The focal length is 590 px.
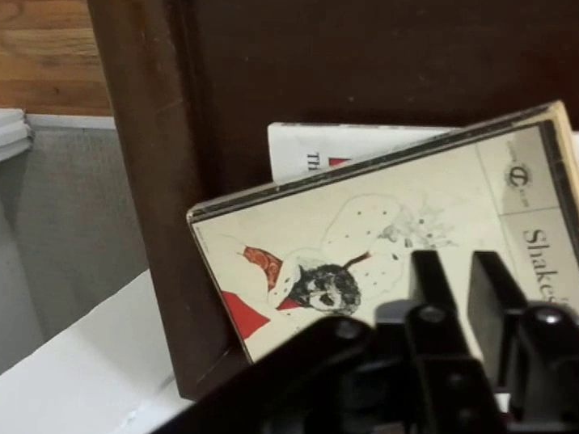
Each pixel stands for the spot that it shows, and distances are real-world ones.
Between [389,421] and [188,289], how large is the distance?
0.738 feet

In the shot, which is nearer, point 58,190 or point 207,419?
point 207,419

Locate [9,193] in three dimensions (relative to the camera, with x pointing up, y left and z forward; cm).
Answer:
(5.3, 63.2, 141.5)

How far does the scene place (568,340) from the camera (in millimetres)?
115

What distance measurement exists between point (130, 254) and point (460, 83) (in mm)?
1159

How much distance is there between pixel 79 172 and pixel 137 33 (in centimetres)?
107.1

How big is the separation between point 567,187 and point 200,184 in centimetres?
18.7

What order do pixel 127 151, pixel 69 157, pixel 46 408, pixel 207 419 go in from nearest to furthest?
pixel 207 419 → pixel 127 151 → pixel 46 408 → pixel 69 157

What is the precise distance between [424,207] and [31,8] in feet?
3.891

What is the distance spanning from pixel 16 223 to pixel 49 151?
244 millimetres

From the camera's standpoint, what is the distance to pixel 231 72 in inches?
11.56

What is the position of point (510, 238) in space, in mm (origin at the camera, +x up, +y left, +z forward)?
(-8, -83, 217)

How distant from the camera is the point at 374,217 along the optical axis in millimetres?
243

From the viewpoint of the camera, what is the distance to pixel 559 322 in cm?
12.1

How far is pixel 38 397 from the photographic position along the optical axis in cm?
43.6

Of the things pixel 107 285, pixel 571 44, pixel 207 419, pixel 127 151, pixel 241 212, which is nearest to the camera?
pixel 207 419

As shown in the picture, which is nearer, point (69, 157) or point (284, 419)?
point (284, 419)

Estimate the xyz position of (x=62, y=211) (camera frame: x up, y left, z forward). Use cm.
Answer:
(1.2, 49.6, 136.1)

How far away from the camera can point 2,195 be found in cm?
143.0

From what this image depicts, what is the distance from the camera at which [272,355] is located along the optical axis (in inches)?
4.46

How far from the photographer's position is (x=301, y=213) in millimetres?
259

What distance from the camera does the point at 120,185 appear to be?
4.094ft
